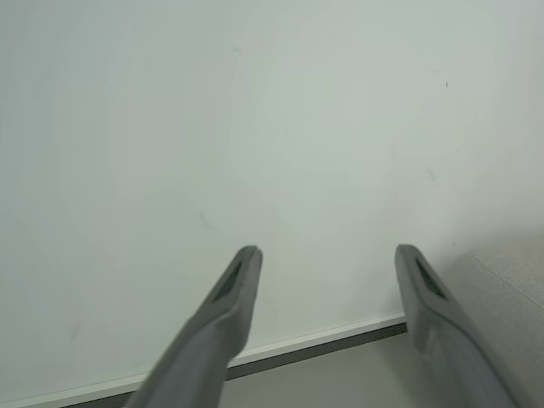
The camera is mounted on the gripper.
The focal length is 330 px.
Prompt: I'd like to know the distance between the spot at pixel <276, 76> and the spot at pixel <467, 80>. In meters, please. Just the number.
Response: 0.351

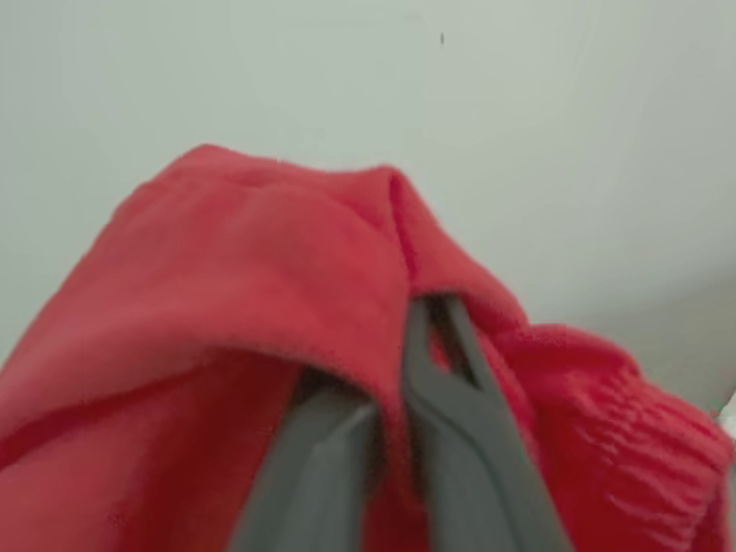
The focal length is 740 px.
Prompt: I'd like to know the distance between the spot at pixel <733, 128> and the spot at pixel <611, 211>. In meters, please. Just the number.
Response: 0.225

